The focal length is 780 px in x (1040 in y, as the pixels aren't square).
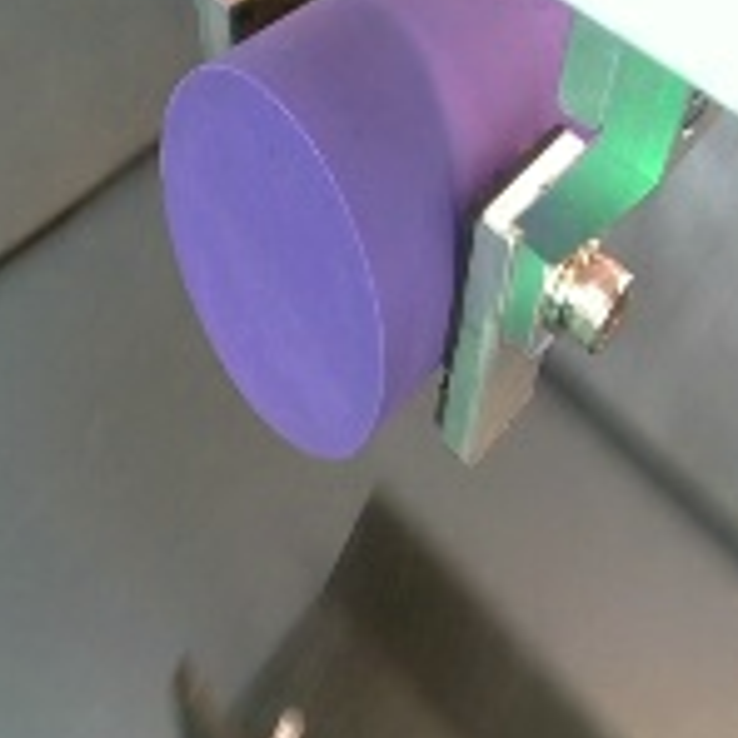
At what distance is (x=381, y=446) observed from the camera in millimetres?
364

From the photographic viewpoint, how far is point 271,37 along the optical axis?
0.415ft

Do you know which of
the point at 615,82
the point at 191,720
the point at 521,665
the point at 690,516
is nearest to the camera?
the point at 615,82

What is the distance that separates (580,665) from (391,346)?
0.24m

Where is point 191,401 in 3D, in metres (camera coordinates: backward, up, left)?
(-0.360, -0.012, 0.083)

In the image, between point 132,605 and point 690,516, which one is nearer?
point 132,605

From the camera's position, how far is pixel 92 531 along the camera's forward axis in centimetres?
32.2

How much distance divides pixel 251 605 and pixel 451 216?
0.22 m

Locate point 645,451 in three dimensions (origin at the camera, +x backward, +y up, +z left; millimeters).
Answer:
(-375, -30, -130)

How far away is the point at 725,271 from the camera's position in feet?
1.20

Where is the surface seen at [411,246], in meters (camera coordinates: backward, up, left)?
(-0.116, 0.013, -0.006)

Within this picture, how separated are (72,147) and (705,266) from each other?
311 mm

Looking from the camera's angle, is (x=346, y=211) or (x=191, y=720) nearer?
(x=346, y=211)

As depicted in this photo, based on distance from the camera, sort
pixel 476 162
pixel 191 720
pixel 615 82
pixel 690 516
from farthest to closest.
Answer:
pixel 690 516 → pixel 191 720 → pixel 476 162 → pixel 615 82

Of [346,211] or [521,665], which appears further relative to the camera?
[521,665]

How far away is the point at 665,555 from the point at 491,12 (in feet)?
0.88

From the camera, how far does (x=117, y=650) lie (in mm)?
299

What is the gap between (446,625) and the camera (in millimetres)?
295

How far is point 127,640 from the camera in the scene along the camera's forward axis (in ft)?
0.99

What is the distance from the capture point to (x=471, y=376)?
0.12 m

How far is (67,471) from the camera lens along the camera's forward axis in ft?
1.09

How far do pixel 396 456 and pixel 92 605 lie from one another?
0.14 metres

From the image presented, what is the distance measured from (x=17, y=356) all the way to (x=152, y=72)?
14.2 centimetres
